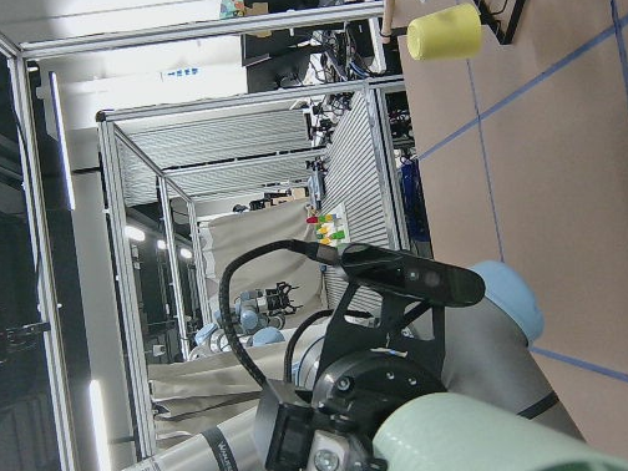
Of the two, the surface at 138,410 and the surface at 21,123, the one nearest the camera is the surface at 21,123.
Of the two, the surface at 608,256 and the surface at 36,219, the one nearest the camera is the surface at 608,256.
Of the two, the surface at 551,198 and the surface at 456,239, the one nearest the camera is the surface at 551,198.
The surface at 356,167 sits 2.45 m from the camera.
The straight-line distance between the surface at 356,167 and the surface at 456,239 is 1.25 m.
Between the surface at 138,410 and the surface at 36,219, the distance is 0.75 m.
